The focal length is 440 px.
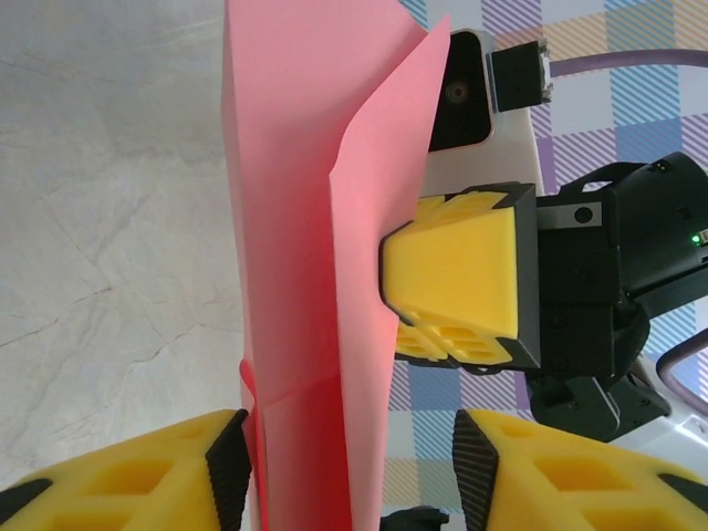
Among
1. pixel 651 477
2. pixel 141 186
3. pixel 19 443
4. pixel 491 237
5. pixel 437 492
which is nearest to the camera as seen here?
pixel 651 477

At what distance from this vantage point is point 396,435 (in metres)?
0.752

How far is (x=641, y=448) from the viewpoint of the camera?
0.259 metres

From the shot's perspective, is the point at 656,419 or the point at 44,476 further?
the point at 656,419

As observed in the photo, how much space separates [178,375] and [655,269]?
28.1 centimetres

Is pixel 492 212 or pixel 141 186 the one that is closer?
pixel 492 212

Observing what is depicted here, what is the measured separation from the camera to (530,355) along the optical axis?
0.124 m

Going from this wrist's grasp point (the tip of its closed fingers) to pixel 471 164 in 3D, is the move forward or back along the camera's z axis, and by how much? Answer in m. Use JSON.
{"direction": "forward", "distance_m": 0.083}

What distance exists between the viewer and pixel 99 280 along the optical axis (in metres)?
0.232

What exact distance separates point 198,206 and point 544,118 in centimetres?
56.0

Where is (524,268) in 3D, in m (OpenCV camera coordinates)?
(0.049, 0.000, 0.119)

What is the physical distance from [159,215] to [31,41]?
11.1cm

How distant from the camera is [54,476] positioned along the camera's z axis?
0.063 metres

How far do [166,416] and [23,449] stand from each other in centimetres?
9.3

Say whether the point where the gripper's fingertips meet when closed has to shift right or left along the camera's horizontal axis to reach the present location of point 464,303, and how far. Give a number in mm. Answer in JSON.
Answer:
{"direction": "right", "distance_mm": 28}

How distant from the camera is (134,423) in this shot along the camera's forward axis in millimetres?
248

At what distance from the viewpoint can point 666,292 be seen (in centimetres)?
21.3

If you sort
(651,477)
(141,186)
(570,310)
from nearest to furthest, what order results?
(651,477) → (570,310) → (141,186)

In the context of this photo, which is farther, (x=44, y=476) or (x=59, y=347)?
(x=59, y=347)

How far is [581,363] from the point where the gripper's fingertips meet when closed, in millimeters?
99

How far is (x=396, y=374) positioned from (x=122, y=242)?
0.567 metres

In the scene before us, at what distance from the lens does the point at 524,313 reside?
117 millimetres

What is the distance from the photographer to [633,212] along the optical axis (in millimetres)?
200

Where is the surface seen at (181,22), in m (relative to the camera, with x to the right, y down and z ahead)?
(-0.125, -0.184, 0.324)

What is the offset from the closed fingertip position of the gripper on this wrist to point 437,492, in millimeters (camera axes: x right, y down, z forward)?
(154, 354, 651)

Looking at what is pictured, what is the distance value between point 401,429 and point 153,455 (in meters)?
0.734

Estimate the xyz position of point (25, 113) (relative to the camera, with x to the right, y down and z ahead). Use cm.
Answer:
(-14.9, -7.1, 19.9)
